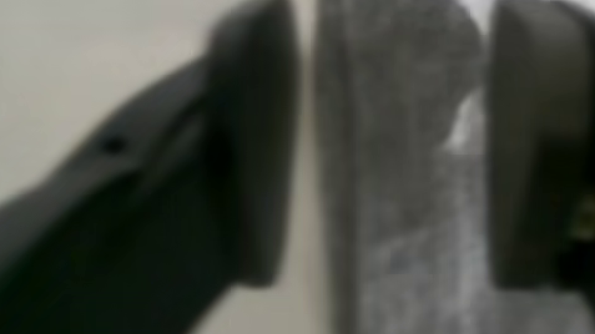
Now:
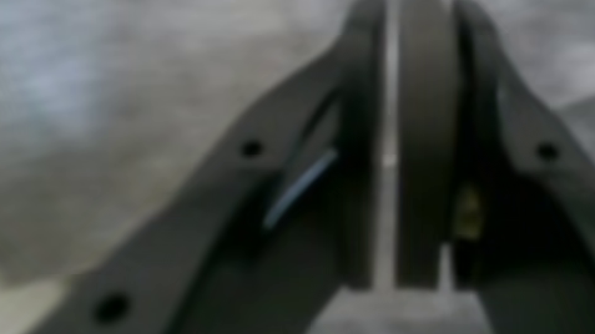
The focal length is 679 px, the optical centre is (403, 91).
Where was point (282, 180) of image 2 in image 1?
on the gripper
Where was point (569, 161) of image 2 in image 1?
on the gripper
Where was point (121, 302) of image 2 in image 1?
on the gripper
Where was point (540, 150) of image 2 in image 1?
on the gripper
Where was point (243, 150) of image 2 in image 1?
on the gripper
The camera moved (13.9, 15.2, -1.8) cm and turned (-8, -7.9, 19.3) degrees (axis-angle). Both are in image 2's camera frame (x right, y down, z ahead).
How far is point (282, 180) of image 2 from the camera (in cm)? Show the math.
Same point in image 1: it moves with the camera, so can't triangulate
Depth by eye ≈ 8.1 cm
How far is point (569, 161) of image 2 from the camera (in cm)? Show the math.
Same point in image 1: it moves with the camera, so can't triangulate
Depth by eye ≈ 8.3 cm
